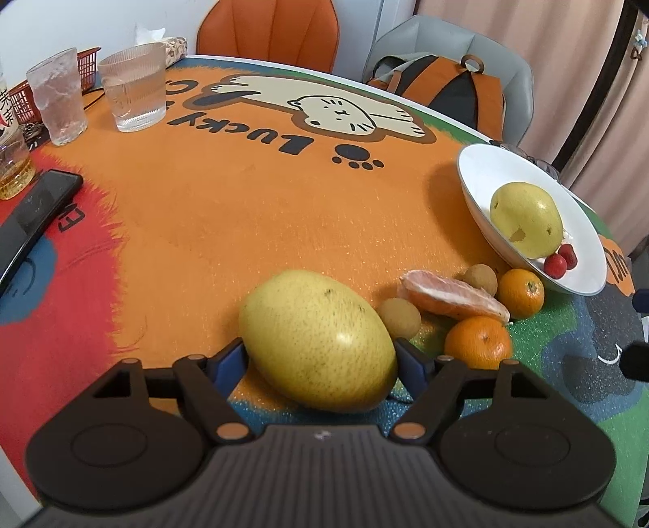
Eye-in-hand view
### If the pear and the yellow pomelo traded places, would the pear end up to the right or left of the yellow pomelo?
left

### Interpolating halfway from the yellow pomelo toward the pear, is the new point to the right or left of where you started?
right

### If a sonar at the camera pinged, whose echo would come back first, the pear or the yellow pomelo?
the yellow pomelo

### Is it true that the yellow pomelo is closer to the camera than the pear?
yes

